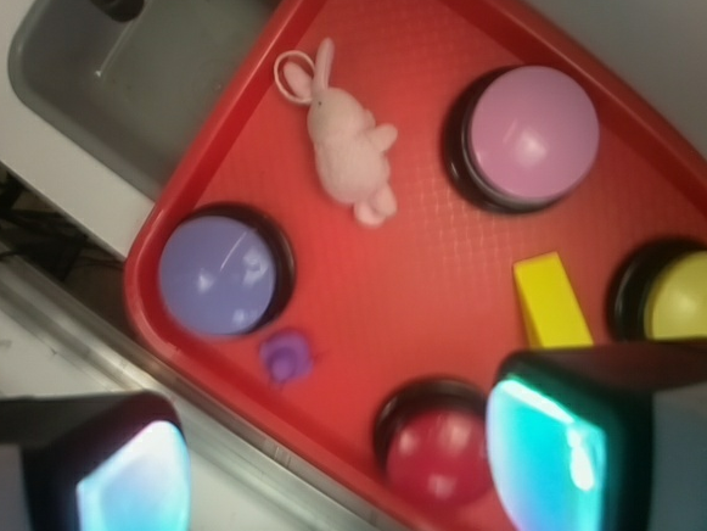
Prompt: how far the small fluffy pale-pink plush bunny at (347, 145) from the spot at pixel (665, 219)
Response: approx. 0.218 m

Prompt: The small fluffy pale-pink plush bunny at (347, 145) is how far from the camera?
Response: approx. 0.236 m

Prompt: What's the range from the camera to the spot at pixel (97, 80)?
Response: approx. 0.264 m

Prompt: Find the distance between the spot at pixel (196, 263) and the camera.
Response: approx. 0.232 m

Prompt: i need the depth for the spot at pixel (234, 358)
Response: approx. 0.269 m

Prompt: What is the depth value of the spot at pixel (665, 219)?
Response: approx. 0.263 m

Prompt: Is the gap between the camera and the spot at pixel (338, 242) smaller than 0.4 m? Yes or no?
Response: yes

